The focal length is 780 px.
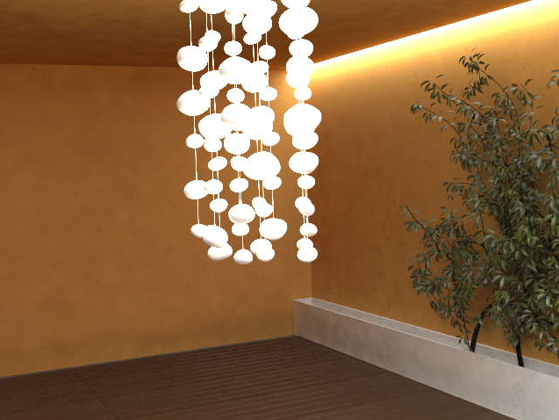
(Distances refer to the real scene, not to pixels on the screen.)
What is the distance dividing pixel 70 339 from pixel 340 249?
9.55 feet

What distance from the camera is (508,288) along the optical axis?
603 centimetres

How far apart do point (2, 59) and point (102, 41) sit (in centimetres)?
132

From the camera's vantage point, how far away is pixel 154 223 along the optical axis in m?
8.13

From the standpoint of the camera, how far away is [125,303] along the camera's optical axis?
8024mm

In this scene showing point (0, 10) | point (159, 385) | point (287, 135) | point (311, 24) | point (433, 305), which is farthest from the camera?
point (287, 135)

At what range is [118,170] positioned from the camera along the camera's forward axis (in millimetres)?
7947

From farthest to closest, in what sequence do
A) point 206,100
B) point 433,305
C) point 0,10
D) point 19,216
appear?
point 19,216 > point 433,305 > point 0,10 > point 206,100

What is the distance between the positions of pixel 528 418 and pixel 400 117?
2.90 metres

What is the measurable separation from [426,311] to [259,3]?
4262 mm

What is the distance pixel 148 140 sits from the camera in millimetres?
8073

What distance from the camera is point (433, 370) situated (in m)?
6.56

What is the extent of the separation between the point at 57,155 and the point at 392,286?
11.5 feet

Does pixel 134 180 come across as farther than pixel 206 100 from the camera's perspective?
Yes

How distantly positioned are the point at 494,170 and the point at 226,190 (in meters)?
3.57

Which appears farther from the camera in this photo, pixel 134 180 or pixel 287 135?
pixel 287 135

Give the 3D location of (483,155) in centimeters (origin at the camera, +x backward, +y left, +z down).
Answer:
(-605, -159, -43)

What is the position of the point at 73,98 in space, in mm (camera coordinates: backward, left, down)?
(-7724, 2058, -1108)

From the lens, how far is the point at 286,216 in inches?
346

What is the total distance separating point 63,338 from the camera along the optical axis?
777cm

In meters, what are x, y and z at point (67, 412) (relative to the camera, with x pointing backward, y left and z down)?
(-6.28, 1.69, 1.61)

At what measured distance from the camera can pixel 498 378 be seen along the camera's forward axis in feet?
19.1

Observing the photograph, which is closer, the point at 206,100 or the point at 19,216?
the point at 206,100
